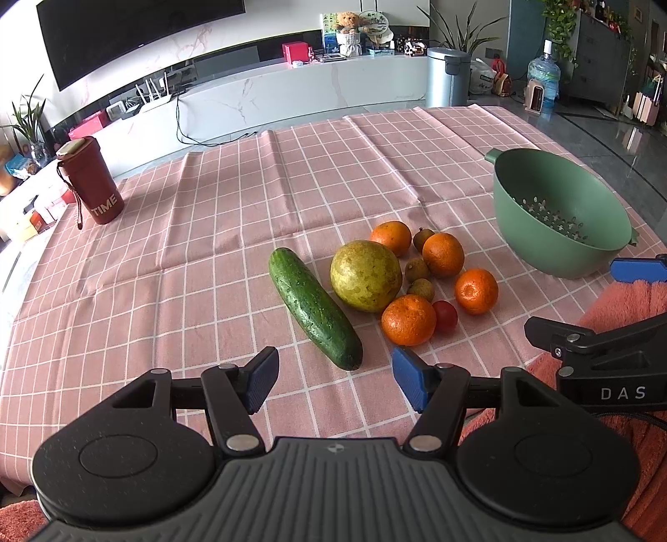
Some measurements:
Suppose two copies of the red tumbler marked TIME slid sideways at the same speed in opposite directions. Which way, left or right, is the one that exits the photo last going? right
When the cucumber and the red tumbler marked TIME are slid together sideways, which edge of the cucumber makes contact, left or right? left
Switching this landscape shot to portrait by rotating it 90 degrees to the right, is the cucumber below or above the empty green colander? above
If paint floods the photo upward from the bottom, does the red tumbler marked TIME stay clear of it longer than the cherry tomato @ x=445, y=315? yes
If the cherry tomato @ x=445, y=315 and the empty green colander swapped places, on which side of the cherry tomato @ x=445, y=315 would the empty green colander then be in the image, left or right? left
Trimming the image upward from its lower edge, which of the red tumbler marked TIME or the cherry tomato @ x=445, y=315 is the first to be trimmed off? the cherry tomato
